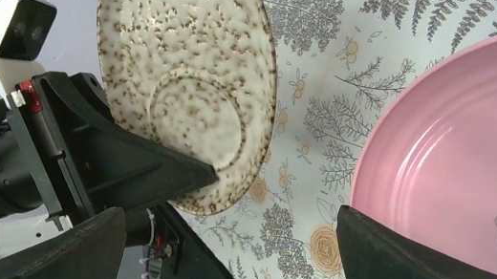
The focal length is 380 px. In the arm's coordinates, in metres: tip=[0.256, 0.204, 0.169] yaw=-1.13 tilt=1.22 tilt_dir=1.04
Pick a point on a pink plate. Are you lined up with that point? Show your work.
Pink plate: pixel (447, 174)
Where the gripper would land, going straight down: (429, 200)
Offset right in the image ≈ 0.012 m
Offset up in the image ≈ 0.015 m
Image right, in the arm's axes = (cos(yaw), sin(yaw)) = (cos(-1.13), sin(-1.13)) = (0.427, -0.904)
Image up, in the arm's axes = (-sin(yaw), cos(yaw)) = (0.904, 0.427)
Move = offset right × image right + offset up × image up = 0.012 × (0.427, -0.904) + 0.015 × (0.904, 0.427) = (0.019, -0.004) m
Target = tip + move = (0.256, 0.204) + (0.019, -0.004) = (0.275, 0.200) m
Length of the move = √(0.019² + (-0.004)²) = 0.019 m
Lined up (within 0.02 m)? 0.019 < 0.02, so yes
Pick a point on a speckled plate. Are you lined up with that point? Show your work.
Speckled plate: pixel (186, 45)
Where the gripper would land, going straight down: (429, 200)
Offset right in the image ≈ -0.065 m
Offset up in the image ≈ 0.088 m
Image right, in the arm's axes = (cos(yaw), sin(yaw)) = (cos(-1.13), sin(-1.13)) = (0.427, -0.904)
Image up, in the arm's axes = (-sin(yaw), cos(yaw)) = (0.904, 0.427)
Move = offset right × image right + offset up × image up = -0.065 × (0.427, -0.904) + 0.088 × (0.904, 0.427) = (0.052, 0.096) m
Target = tip + move = (0.256, 0.204) + (0.052, 0.096) = (0.308, 0.300) m
Length of the move = √(0.052² + 0.096²) = 0.109 m
Lined up (within 0.02 m)? 0.109 ≥ 0.02, so no
